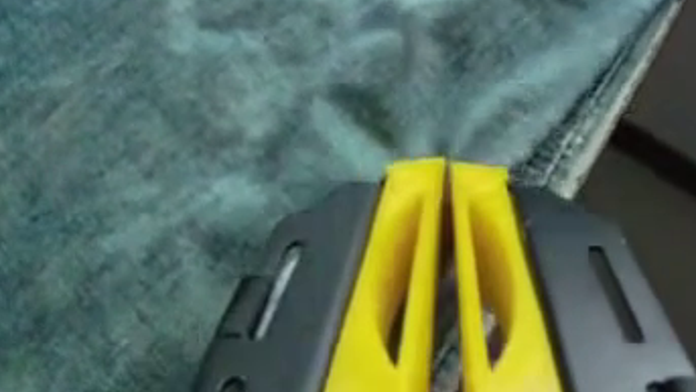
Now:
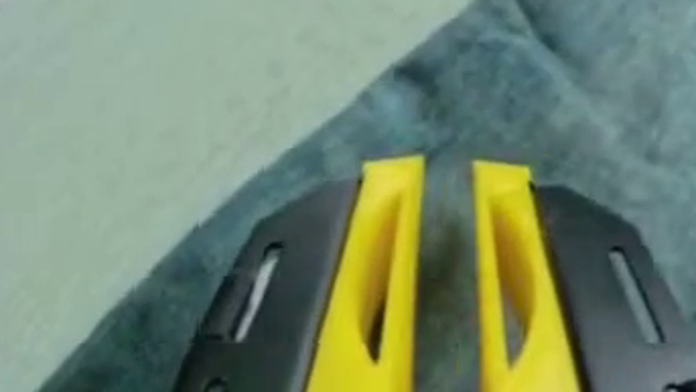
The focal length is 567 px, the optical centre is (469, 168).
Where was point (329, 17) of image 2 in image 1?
out of view
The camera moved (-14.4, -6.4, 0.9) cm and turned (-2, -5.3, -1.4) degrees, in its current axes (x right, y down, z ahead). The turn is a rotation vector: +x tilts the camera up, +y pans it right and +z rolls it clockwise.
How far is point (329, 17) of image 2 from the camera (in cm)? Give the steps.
Match in image 1: out of view, so can't triangulate
Depth by eye ≈ 22.0 cm
